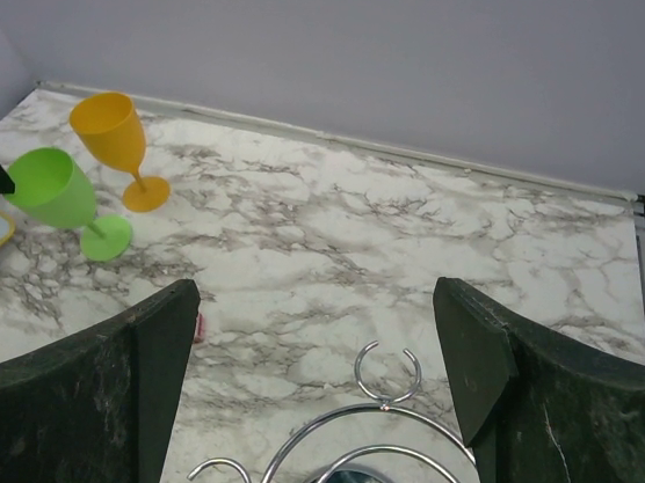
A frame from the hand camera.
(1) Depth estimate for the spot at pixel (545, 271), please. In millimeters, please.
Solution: Around 627 millimeters.
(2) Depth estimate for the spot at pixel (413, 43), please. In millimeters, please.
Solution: Around 629 millimeters.
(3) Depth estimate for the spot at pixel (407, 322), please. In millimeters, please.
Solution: Around 591 millimeters.
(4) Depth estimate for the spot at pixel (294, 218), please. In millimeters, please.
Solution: Around 695 millimeters.
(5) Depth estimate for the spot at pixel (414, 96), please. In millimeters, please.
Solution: Around 698 millimeters.
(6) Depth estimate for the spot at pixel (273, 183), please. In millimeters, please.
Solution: Around 737 millimeters.
